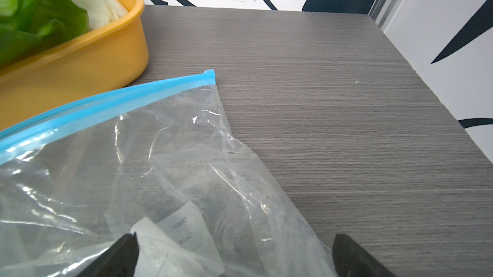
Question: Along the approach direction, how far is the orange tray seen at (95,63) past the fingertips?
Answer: 13.2 cm

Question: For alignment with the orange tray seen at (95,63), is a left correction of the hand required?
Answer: yes

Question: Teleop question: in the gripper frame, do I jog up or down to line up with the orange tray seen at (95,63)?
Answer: up

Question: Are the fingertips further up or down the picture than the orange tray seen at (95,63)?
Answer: down

